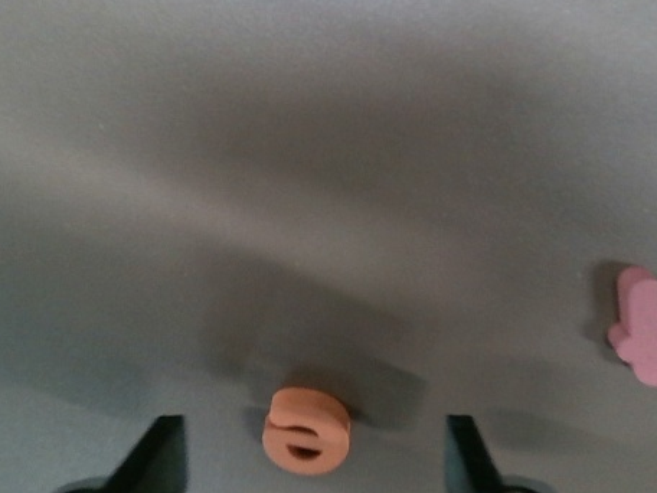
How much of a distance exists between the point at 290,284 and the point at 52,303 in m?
0.07

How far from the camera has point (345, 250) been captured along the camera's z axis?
140 mm

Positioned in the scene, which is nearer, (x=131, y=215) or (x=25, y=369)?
(x=131, y=215)

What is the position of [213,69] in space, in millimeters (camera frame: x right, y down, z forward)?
(-26, -40, 124)

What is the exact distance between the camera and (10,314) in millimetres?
156

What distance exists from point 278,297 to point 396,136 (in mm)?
52

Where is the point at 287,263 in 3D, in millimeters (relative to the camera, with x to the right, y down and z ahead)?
(-10, 4, 143)

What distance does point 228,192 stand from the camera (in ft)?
0.45

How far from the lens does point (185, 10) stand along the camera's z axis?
120mm

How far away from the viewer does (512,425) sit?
15.9 cm

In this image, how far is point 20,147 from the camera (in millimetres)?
136

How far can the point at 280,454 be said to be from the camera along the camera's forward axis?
165 millimetres

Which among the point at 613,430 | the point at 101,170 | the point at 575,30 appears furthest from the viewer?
the point at 613,430

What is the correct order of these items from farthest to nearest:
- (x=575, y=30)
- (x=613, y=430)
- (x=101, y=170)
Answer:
(x=613, y=430) → (x=101, y=170) → (x=575, y=30)

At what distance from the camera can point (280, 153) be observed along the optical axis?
0.431 feet

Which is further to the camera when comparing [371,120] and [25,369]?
[25,369]

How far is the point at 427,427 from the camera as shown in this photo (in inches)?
6.35

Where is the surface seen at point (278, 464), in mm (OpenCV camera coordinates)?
(-14, 64, 166)

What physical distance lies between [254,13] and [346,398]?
10.4cm

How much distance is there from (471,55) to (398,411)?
9.8 cm

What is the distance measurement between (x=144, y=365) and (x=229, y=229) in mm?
50

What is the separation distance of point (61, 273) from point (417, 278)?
0.09 metres

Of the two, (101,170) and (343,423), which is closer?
(101,170)
